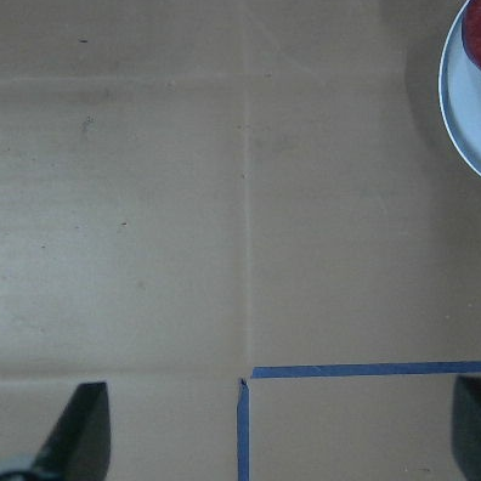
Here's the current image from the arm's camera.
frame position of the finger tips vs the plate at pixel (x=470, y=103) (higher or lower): lower
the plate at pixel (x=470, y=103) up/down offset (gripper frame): 0.10 m up
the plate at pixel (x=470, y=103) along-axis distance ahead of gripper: 0.27 m
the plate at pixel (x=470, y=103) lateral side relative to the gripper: right
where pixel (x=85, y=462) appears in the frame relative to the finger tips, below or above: below
